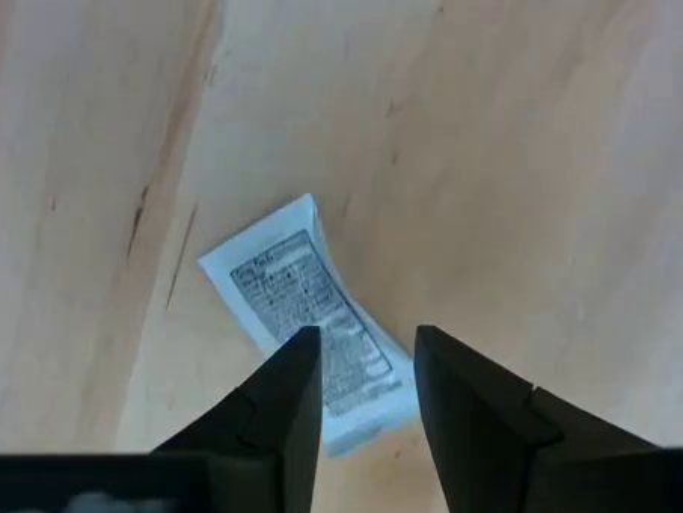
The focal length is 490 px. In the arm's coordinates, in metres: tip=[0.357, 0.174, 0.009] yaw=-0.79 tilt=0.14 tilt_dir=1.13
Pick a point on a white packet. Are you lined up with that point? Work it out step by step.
White packet: at (269, 269)
Going straight down, the gripper lands at: (377, 331)
Offset right in the picture ≈ -0.027 m
Offset up in the picture ≈ 0.017 m
Picture right, in the arm's axes = (cos(yaw), sin(yaw)) = (cos(-0.79), sin(-0.79)) = (0.704, -0.710)
Picture up, in the arm's axes = (-sin(yaw), cos(yaw)) = (0.710, 0.704)
Move = offset right × picture right + offset up × picture up = -0.027 × (0.704, -0.710) + 0.017 × (0.710, 0.704) = (-0.007, 0.031) m
Target = tip + move = (0.357, 0.174) + (-0.007, 0.031) = (0.350, 0.205) m
Distance to move = √((-0.007)² + 0.031²) = 0.032 m
Lined up (within 0.02 m)? 0.032 ≥ 0.02, so no
